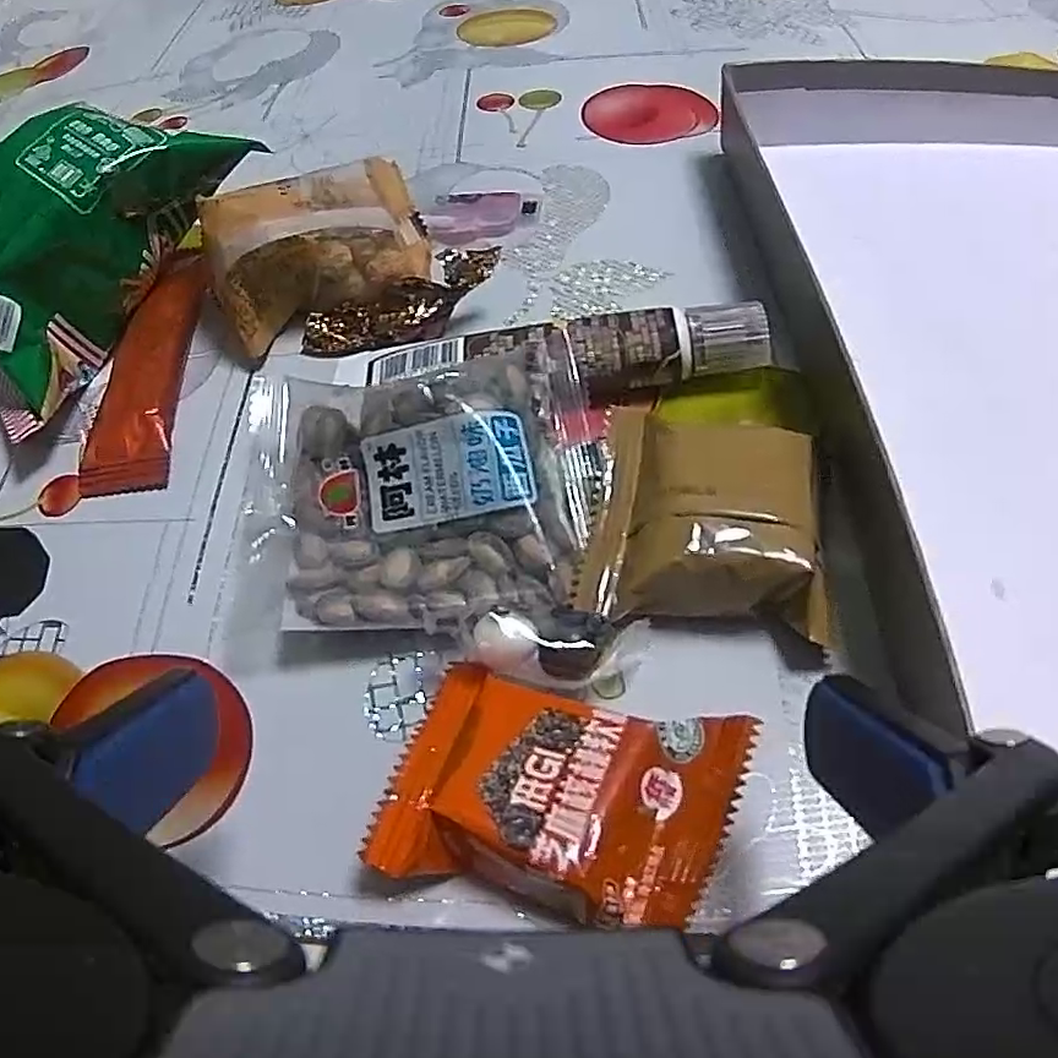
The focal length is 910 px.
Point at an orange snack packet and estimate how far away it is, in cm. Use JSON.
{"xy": [592, 811], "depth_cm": 16.8}
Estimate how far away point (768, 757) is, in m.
0.193
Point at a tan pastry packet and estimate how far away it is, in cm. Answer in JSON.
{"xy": [707, 529], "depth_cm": 20.5}
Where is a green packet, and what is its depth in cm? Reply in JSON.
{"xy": [67, 214], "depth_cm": 26.5}
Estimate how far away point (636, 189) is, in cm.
34.0
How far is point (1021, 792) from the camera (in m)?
0.075
